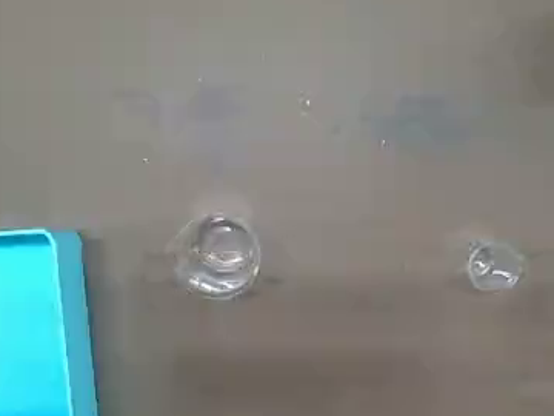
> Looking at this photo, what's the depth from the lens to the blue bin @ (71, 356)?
21.7 in
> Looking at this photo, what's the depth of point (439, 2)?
24.1 in
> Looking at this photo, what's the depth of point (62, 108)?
24.1 in
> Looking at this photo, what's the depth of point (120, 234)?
24.4 in
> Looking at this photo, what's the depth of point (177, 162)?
24.3 in
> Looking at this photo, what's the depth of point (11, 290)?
24.5 in
